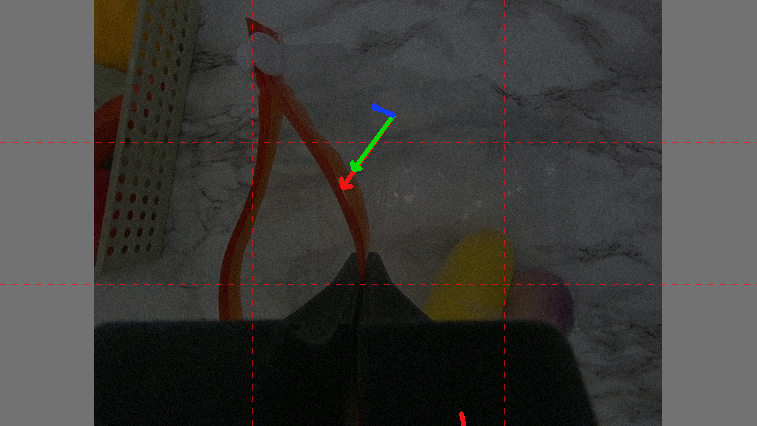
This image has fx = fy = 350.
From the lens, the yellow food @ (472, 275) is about 0.260 m away.
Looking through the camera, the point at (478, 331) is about 0.033 m away.
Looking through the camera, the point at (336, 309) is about 0.085 m away.
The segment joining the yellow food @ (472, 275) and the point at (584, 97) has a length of 0.217 m.
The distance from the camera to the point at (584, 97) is 0.334 m.
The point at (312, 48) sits 0.349 m from the camera.
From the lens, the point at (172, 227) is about 0.348 m away.
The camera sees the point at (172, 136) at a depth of 0.337 m.
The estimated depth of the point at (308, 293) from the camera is 0.339 m.
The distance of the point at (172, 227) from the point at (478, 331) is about 0.383 m.
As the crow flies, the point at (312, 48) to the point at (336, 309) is 0.331 m.
